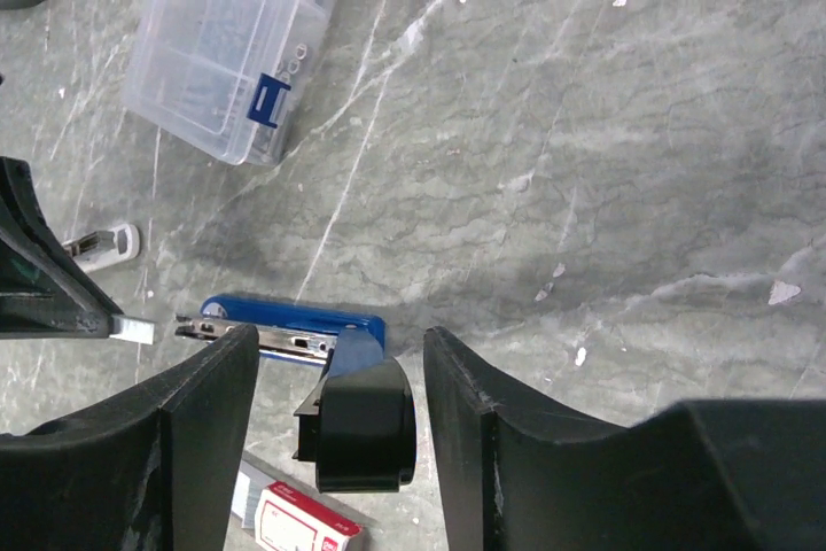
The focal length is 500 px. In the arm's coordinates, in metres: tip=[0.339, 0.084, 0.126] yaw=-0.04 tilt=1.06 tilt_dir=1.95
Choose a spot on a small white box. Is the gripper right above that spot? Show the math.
Small white box: at (298, 527)
Spot straight below the gripper: (489, 322)
Offset right in the picture: about -0.109 m
Offset up in the picture: about -0.121 m
Picture right, in the arm's axes = (cos(yaw), sin(yaw)) = (cos(-0.04), sin(-0.04)) = (0.999, -0.040)
Picture up, in the arm's axes = (-sin(yaw), cos(yaw)) = (0.040, 0.999)
Move = offset right * picture right + offset up * picture up = -0.109 * (0.999, -0.040) + (-0.121) * (0.040, 0.999) = (-0.114, -0.117) m
Goal = tip + move = (0.339, 0.084) + (-0.114, -0.117) = (0.225, -0.033) m
Length of the move = sqrt((-0.114)^2 + (-0.117)^2) = 0.163 m
Lined up (within 0.02 m)? 0.163 >= 0.02, so no
